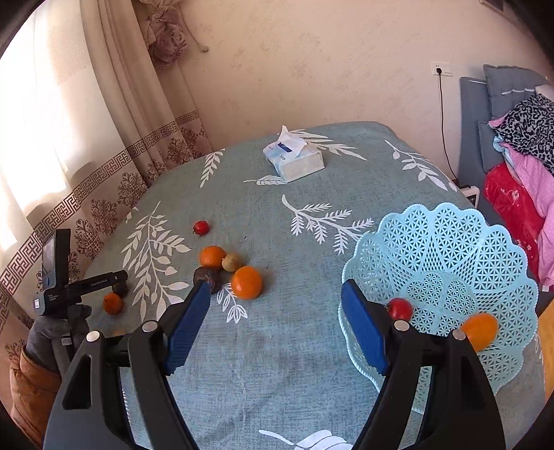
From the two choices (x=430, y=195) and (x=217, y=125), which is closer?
(x=430, y=195)

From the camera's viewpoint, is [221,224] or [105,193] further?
[105,193]

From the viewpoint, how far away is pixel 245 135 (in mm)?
1174

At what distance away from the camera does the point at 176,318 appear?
77 mm

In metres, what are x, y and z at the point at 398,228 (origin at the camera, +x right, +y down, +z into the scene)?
(0.135, 0.003, 0.213)

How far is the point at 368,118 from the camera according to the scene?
1059 millimetres

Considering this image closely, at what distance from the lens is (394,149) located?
0.420 meters

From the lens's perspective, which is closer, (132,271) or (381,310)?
(381,310)

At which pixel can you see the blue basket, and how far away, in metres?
(451, 250), 0.190 metres

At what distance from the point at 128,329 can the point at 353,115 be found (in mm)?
1311

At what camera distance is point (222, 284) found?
280 millimetres

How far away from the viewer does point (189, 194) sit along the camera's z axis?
51.5 centimetres

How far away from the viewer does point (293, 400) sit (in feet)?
0.478

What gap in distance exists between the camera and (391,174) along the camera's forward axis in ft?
1.156

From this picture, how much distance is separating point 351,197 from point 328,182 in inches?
2.44

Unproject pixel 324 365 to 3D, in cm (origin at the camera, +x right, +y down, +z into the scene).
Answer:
(4.5, 13.1, 16.7)

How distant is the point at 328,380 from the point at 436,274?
6.45 inches

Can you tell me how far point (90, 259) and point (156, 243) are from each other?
0.273 meters
